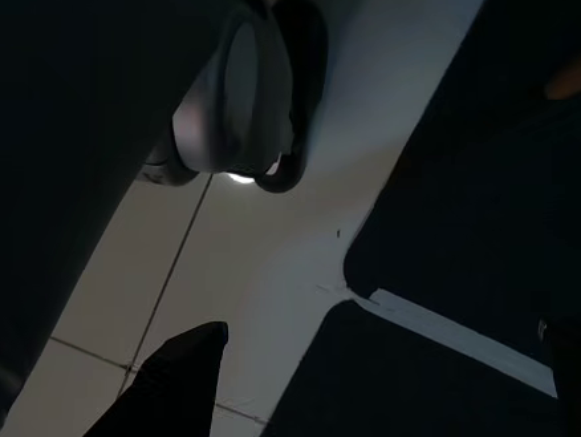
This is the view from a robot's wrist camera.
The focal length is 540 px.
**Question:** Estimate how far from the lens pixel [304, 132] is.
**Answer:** 23.4 inches

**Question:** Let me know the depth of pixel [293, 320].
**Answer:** 25.9 inches

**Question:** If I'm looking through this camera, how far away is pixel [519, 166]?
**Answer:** 23.0 inches

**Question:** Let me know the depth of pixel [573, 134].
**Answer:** 22.5 inches

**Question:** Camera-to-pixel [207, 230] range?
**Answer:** 25.0 inches

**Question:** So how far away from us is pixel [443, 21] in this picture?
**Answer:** 21.6 inches

